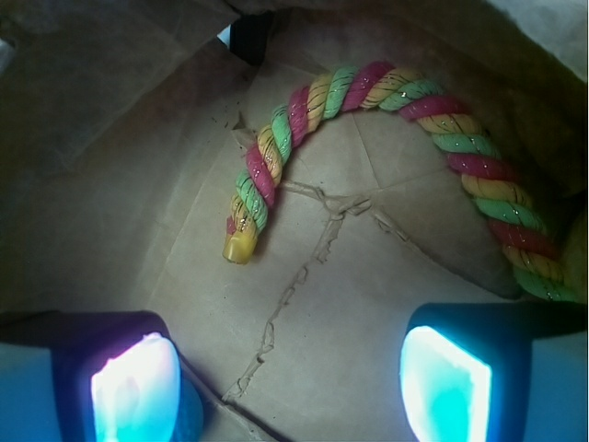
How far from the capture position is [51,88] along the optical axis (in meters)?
0.080

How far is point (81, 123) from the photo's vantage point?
3.94 inches

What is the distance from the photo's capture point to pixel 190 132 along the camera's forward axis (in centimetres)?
14.6

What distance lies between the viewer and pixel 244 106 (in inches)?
5.65

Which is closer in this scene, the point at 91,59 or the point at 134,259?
the point at 91,59

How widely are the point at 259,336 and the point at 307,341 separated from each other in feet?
0.073

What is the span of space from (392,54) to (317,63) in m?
0.033

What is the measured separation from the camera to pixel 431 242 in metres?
0.126

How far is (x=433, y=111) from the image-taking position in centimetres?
11.9

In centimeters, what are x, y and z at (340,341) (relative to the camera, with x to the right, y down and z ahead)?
(2.6, 5.0, 13.1)

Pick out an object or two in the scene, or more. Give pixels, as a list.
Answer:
- multicolored rope (303, 107)

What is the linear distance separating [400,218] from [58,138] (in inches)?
5.28

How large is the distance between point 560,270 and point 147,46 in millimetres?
155

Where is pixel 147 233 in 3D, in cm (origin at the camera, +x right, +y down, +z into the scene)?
(-6.6, 0.4, 14.9)

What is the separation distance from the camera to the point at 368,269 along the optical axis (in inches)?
5.13

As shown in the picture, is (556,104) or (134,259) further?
(134,259)

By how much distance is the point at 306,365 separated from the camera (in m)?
0.133
